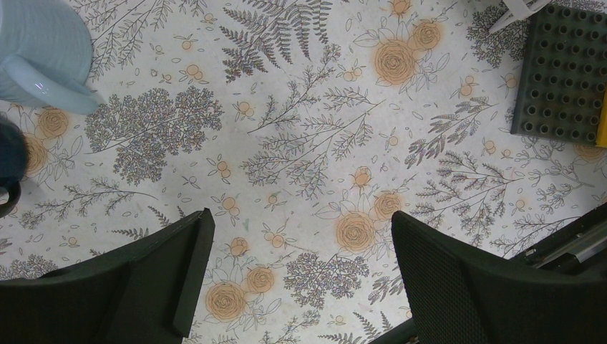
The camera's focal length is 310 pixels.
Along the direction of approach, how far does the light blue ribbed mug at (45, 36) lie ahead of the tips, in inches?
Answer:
6 inches
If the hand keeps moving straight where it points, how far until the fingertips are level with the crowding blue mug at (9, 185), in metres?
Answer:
0.09 metres
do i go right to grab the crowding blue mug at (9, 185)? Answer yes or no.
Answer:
no
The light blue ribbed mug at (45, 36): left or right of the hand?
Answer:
left
